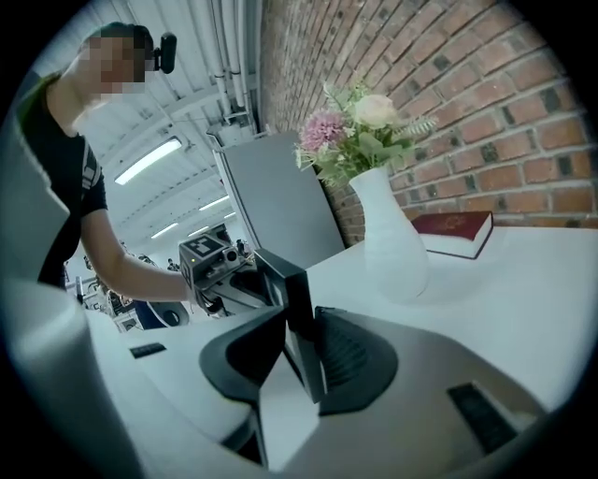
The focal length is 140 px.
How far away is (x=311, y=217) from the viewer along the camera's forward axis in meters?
0.852

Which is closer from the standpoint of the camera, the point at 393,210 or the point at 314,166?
the point at 393,210

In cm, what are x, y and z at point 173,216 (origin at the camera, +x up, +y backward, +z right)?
(53.7, -341.6, -378.0)

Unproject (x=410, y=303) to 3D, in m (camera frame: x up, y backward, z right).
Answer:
(-0.105, -0.167, 0.171)

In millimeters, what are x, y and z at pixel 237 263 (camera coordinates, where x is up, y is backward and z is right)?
(-51, -231, -105)

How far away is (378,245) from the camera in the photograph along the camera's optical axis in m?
0.182

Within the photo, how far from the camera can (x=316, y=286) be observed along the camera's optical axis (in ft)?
1.185

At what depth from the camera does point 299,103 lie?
2.375 feet

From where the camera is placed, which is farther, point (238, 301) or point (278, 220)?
point (278, 220)

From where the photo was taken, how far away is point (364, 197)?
0.615 ft

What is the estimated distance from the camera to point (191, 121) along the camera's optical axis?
1419mm

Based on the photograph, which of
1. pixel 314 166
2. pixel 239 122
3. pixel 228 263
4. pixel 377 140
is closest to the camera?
pixel 377 140

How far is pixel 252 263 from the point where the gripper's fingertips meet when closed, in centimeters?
16.1

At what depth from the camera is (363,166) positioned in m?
0.167

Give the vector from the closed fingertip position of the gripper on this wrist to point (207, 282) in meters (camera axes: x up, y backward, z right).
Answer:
(-0.019, -0.077, -0.128)

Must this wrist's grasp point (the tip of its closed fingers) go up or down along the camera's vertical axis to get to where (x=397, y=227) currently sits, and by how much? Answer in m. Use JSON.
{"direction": "up", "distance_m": 0.062}

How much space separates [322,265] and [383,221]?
34.1 cm

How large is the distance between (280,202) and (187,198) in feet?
13.828

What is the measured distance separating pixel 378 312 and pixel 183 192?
4728mm

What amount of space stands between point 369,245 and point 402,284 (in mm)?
75

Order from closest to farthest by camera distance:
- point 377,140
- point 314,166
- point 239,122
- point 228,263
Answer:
1. point 377,140
2. point 228,263
3. point 314,166
4. point 239,122

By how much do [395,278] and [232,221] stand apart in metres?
4.718

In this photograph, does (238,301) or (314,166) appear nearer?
(238,301)

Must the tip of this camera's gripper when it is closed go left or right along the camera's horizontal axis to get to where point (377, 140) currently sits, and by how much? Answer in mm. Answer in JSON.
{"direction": "right", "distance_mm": 89}

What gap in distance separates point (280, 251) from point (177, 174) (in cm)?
328.4

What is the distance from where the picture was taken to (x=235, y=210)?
762 millimetres

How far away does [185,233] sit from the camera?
3755 mm
